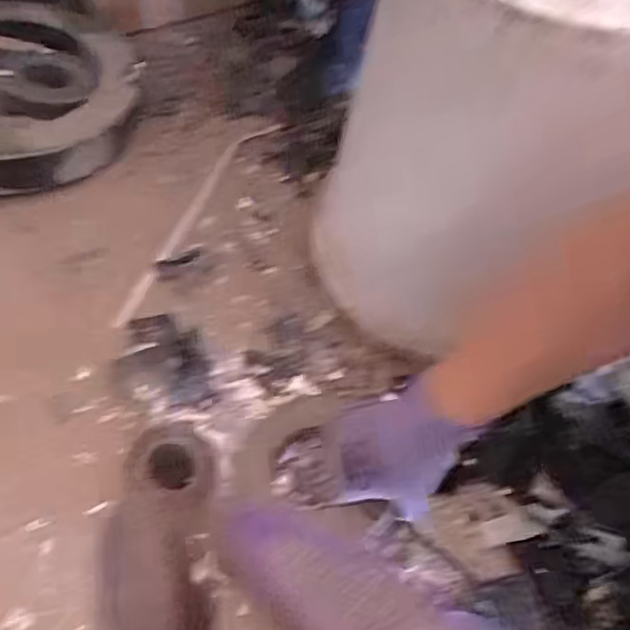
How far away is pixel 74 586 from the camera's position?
1.758 ft

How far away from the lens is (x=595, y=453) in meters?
0.64

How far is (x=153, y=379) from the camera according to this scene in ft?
2.17

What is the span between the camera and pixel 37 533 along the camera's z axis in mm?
556

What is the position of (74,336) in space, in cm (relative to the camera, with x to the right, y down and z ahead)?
(-28.5, 2.5, 67.5)

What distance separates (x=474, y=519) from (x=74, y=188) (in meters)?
0.64

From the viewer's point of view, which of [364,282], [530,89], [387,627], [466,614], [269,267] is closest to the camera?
[387,627]

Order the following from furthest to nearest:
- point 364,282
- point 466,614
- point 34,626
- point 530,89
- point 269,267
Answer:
point 269,267
point 364,282
point 466,614
point 34,626
point 530,89

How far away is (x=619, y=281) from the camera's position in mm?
390

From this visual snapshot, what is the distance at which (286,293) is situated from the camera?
2.514ft

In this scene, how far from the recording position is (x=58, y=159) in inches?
30.28

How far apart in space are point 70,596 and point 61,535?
0.189ft

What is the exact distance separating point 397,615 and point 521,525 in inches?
22.27

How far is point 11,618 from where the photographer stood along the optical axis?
51.4 centimetres

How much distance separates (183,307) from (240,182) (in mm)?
239

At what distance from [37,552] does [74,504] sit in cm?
5.5

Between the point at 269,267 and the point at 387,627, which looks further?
the point at 269,267

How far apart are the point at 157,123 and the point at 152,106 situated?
3.1cm

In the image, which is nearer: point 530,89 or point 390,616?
point 390,616

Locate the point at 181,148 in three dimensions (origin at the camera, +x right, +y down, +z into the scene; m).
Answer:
(-0.208, -0.253, 0.902)

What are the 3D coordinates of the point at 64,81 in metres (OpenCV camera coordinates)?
(-0.381, -0.354, 0.868)

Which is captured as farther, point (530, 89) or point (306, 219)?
point (306, 219)

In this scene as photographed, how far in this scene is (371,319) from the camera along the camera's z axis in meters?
0.71
